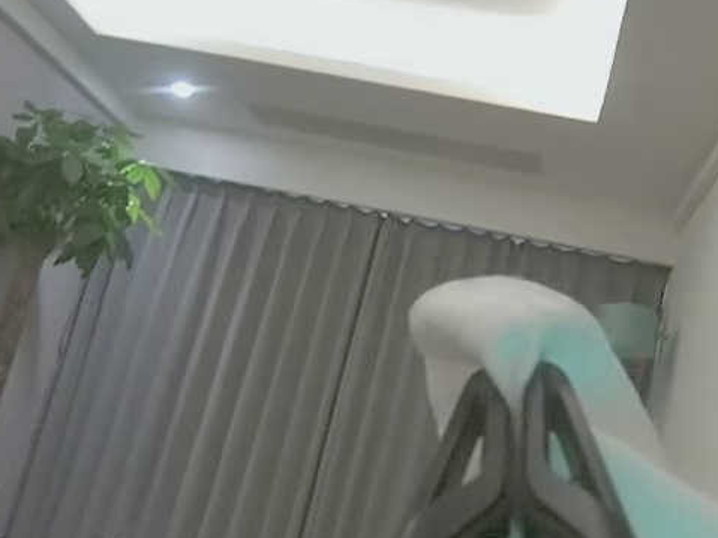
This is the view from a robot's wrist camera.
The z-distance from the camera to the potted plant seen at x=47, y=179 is 328 cm.
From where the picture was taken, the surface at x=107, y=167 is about 344 cm away.
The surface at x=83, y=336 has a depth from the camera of 407 cm.
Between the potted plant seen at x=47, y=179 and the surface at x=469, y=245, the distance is 188 cm.
